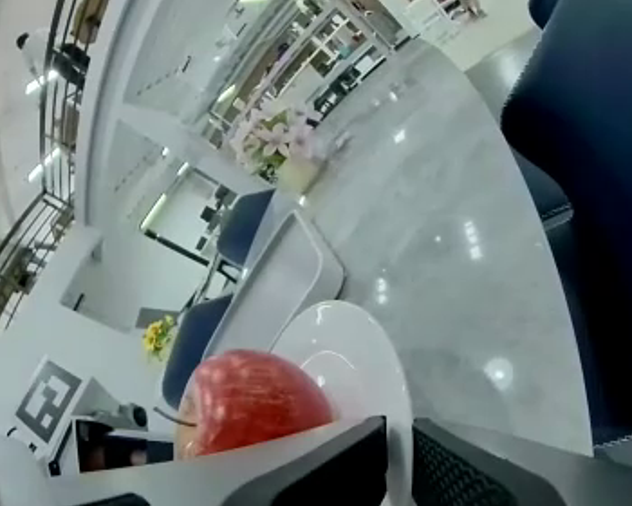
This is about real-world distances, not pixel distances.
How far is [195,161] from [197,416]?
340.9 cm

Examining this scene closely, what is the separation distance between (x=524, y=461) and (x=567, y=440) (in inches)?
2.48

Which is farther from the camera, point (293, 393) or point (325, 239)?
point (325, 239)

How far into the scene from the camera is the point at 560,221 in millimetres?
358

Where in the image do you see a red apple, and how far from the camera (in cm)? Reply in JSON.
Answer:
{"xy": [253, 396], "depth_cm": 12.1}

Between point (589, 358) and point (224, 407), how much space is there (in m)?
0.395

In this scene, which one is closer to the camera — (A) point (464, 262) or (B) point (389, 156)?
(A) point (464, 262)

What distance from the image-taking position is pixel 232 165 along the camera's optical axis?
3.133 metres

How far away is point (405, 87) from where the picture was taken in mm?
488

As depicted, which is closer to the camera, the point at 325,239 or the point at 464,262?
the point at 464,262

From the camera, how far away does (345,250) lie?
0.327 metres

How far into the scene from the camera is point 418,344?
173 millimetres

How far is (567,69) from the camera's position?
15.2 cm

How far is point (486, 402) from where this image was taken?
11.3 cm

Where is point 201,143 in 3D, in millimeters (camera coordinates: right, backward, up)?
(-1280, -3001, 1187)

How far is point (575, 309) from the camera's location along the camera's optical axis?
262 mm

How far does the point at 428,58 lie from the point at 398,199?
0.426m

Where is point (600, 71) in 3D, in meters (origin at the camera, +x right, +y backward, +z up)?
(0.193, -0.115, 0.149)
